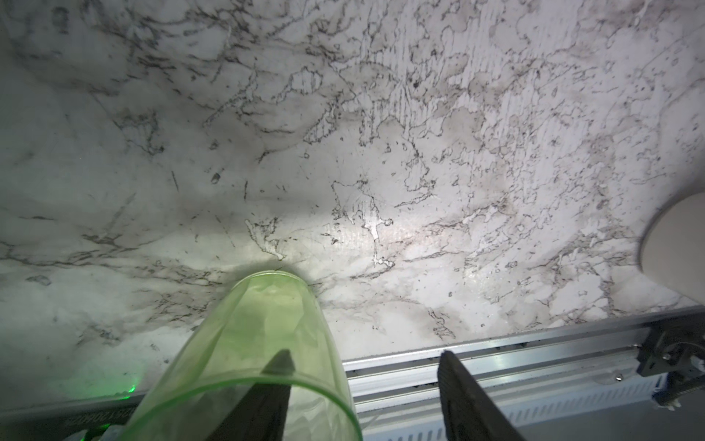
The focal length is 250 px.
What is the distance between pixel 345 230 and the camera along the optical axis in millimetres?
162

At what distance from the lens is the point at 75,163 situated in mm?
121

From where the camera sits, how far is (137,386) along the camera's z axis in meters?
0.168

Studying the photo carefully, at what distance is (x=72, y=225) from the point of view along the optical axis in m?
0.129

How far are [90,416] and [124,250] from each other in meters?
0.118

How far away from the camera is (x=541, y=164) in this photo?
0.176m

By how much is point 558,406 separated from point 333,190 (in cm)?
35.4

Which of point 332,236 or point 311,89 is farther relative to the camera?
point 332,236

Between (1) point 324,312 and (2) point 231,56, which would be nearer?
(2) point 231,56

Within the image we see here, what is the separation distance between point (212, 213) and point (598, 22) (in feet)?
0.841

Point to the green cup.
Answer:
[263,317]

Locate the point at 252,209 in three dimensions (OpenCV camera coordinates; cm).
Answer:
(-6.6, -0.9, 14.5)

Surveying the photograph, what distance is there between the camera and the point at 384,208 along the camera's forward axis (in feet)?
0.533

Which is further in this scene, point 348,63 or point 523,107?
point 523,107

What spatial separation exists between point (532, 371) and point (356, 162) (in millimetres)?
274

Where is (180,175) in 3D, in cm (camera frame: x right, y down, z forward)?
(-9.8, -2.5, 13.2)

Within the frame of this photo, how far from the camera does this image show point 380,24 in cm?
12.8

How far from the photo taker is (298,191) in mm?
148
